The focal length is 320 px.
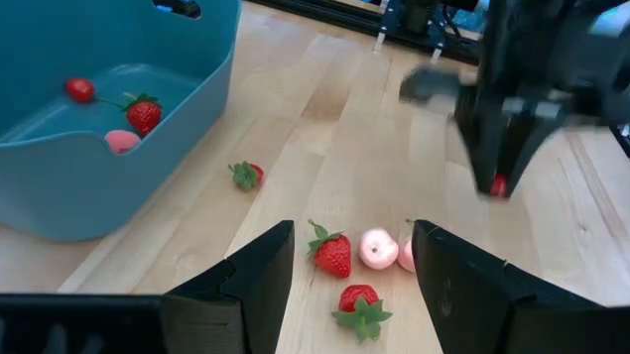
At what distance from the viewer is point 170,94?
387 millimetres

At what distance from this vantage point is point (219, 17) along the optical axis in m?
0.35

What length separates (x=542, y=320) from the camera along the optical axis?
46mm

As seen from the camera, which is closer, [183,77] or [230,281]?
[230,281]

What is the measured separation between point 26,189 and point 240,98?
0.26 metres

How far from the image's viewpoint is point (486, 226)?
330 millimetres

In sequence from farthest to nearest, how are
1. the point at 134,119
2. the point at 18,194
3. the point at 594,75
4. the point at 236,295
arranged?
the point at 134,119, the point at 594,75, the point at 18,194, the point at 236,295

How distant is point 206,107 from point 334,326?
23.3 cm

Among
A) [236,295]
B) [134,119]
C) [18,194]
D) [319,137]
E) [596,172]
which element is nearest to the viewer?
[236,295]

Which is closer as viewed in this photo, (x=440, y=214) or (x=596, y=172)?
(x=440, y=214)

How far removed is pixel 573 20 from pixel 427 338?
23.9cm

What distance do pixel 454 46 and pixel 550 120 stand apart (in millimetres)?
399

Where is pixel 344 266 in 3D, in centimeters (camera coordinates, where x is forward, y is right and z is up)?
(25.6, 2.4, -7.2)

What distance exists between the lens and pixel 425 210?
1.084 ft

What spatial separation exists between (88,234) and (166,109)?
17.7cm

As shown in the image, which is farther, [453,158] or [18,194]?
[453,158]

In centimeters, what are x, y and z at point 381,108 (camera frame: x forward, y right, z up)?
(44.7, 9.3, 9.5)

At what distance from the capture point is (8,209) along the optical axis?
20.4 cm

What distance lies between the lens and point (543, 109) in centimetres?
25.0

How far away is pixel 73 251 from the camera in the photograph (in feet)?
0.80

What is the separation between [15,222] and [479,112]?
35.0 cm

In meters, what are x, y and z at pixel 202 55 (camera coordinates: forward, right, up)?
(0.382, -0.133, 0.145)

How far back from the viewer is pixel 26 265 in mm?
231
